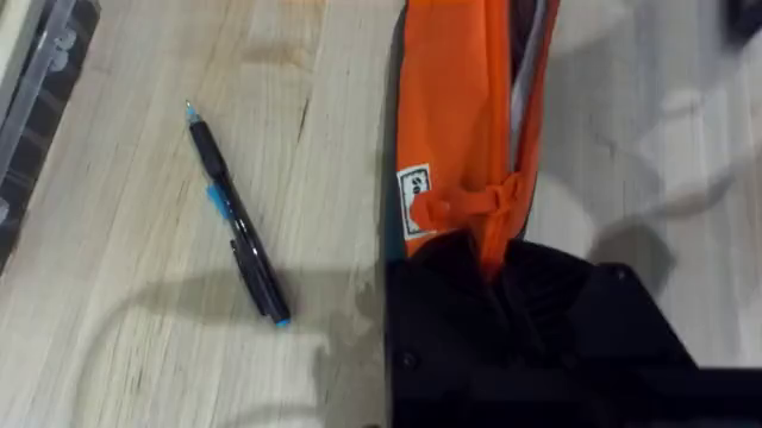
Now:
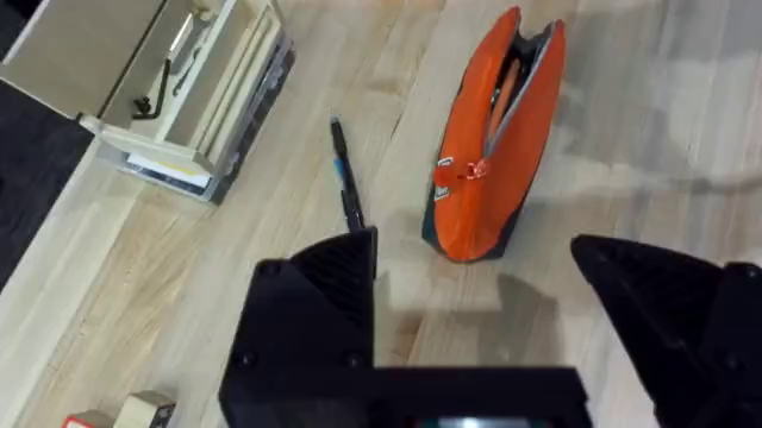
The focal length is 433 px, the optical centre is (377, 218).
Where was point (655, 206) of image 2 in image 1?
[673, 194]
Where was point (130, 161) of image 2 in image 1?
out of view
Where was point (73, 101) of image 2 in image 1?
out of view
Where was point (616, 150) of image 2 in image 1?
[612, 123]
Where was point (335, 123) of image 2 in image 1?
[196, 123]
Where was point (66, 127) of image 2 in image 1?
out of view
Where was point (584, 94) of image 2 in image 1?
[558, 48]
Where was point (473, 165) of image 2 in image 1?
[498, 191]
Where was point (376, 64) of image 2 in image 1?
[251, 18]
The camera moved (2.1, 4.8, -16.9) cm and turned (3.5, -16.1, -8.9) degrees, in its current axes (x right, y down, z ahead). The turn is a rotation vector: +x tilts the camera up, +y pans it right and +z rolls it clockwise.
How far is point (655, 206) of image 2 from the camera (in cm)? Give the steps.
Match in image 1: (673, 194)
Lens distortion: small
With the camera's turn undone = (673, 194) rotated by (-3.5, 16.1, 8.9) degrees = (900, 289)
Shift in x = 900 - 655 = 245 px
Pixels from centre = 900 - 377 = 523 px
Depth = (focal length * move right - pixels from centre * move ahead) / shift = (433 * 2.1 - 523 * (-16.9)) / 245 = (909.3 - (-8838.7)) / 245 = 9748 / 245 = 39.8 cm
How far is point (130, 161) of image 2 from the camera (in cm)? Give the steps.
Match in image 1: out of view, so can't triangulate
Depth by eye: about 42.8 cm
